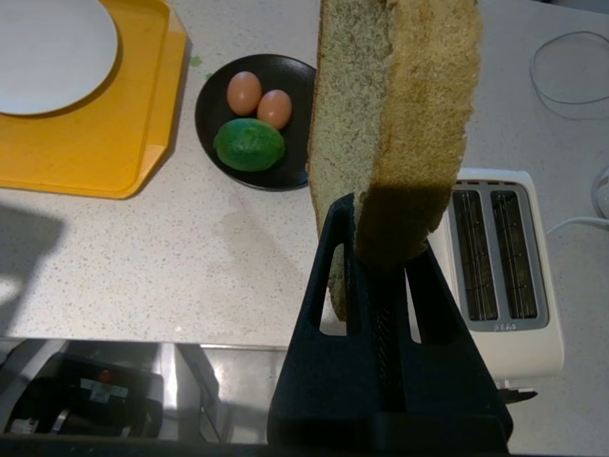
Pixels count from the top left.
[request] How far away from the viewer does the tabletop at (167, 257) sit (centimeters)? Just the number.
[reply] 52.8
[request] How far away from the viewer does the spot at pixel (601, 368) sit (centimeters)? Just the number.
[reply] 56.0
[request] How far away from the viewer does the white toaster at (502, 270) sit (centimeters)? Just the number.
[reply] 40.8
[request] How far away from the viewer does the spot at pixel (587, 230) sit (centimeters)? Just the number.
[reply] 61.8
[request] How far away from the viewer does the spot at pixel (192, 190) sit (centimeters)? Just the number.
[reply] 55.6
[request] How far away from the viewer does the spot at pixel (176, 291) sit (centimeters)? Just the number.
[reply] 51.8
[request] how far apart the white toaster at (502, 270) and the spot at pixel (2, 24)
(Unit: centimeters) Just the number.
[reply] 67.4
